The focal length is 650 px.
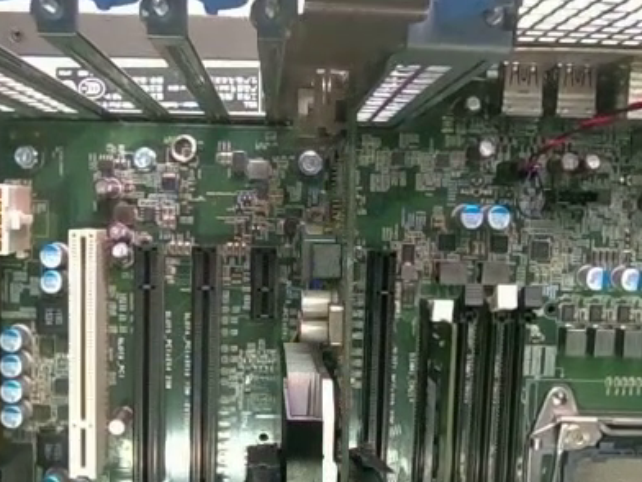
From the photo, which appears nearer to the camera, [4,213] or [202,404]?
[4,213]

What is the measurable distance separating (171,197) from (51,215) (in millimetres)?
43

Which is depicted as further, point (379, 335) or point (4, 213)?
point (379, 335)

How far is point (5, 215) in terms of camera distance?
0.655ft

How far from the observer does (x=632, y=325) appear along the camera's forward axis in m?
0.24

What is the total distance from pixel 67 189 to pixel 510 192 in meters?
0.16

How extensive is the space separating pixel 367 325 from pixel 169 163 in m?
0.09

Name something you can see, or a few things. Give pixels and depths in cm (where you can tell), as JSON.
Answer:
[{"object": "motherboard", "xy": [546, 223], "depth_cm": 23.5}, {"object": "gpu", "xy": [310, 405]}]

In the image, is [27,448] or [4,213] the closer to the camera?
[4,213]

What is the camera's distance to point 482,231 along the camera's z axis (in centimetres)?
23.3

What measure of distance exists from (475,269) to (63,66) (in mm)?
152

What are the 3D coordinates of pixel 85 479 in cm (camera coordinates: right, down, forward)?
(-8.5, 8.6, 22.5)

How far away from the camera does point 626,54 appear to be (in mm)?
196

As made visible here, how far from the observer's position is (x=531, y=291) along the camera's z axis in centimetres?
21.8

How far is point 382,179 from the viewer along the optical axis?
23.1 cm

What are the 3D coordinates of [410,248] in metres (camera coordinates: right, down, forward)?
(0.032, 0.003, 0.232)

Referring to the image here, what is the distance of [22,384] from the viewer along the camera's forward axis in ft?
0.72

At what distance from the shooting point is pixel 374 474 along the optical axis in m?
0.14
